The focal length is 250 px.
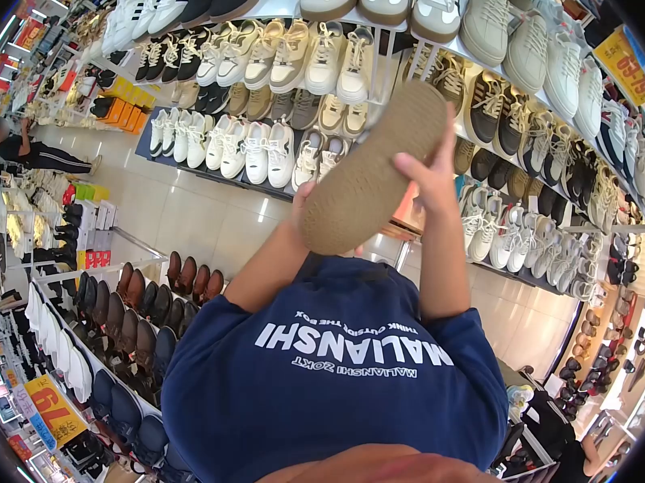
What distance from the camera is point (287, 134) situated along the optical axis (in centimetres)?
94.1

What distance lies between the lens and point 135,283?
3.511 feet

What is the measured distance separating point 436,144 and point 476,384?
303 mm

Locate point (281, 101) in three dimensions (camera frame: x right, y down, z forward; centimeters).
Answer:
(-17.7, -61.8, 95.4)

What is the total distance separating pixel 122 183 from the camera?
215.8 centimetres

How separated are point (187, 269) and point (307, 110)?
1.280 metres

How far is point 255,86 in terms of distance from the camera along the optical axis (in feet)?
2.207

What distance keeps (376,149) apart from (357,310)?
215 millimetres

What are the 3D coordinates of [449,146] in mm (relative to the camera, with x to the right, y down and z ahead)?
(173, -128, 288)

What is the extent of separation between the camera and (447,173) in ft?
0.962

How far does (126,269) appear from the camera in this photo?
3.512 ft

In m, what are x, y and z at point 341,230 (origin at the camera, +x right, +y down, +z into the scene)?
(0.025, -0.015, 0.325)

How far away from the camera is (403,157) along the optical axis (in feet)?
0.898

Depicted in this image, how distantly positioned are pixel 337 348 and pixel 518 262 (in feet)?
3.498

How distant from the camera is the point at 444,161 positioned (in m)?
0.289

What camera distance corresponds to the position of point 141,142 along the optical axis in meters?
1.102
